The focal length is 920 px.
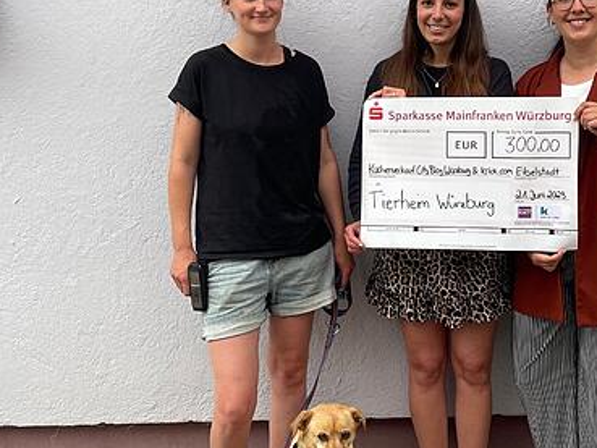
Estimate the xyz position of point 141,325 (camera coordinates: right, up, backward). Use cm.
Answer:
(-69, -46, -416)

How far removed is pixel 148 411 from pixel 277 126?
1.55 meters

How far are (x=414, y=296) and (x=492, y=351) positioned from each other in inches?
20.7

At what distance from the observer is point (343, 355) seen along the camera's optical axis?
4105 millimetres

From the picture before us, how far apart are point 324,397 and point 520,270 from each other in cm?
114

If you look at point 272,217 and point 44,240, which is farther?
point 44,240

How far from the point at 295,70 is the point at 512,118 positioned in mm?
848

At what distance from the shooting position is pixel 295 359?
12.2ft

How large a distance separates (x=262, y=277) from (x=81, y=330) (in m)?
1.10

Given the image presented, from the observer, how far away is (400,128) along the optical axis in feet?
11.3

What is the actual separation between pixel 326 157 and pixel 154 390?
4.44 feet

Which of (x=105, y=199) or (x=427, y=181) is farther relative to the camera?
(x=105, y=199)

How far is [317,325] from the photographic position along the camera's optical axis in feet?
13.5

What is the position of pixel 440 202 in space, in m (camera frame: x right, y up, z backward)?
(0.53, 0.08, -3.42)

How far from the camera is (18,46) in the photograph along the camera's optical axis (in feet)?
13.2

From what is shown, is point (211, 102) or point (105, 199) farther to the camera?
point (105, 199)

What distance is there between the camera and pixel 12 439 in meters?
4.32

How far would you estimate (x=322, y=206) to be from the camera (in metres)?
3.72

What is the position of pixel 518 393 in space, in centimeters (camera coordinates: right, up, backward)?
(98, -76, -400)

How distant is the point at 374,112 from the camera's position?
3444 millimetres

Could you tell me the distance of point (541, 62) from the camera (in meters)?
3.83
